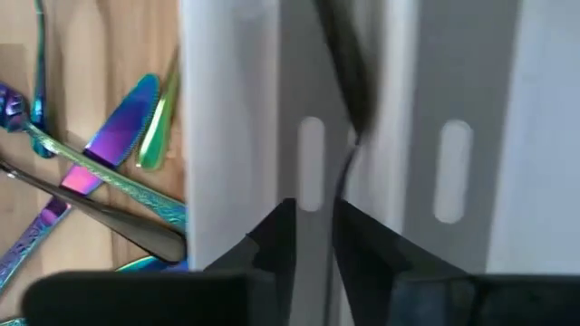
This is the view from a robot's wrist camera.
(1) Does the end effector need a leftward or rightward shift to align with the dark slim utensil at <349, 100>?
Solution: right
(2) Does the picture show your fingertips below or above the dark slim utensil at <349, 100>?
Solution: below
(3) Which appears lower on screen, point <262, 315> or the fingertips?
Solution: point <262, 315>
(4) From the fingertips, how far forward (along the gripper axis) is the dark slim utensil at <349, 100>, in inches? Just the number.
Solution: 1.3
